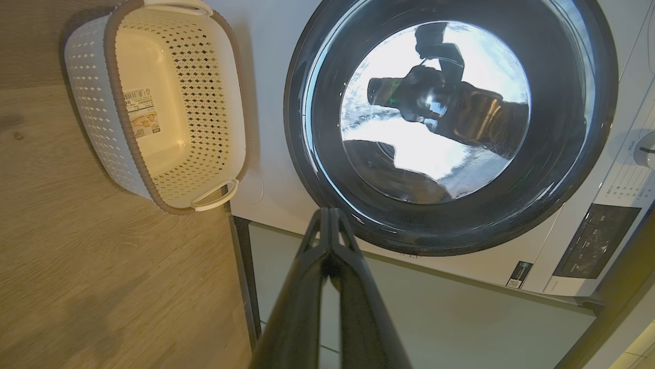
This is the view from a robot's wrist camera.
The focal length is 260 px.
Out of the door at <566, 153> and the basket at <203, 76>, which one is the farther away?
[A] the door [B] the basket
B

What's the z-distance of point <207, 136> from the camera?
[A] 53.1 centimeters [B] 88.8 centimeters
A

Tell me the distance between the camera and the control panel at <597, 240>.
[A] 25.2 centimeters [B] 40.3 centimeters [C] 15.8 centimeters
B

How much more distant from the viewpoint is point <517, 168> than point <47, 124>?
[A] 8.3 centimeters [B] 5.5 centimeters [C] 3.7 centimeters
A

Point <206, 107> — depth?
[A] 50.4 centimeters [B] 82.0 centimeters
A

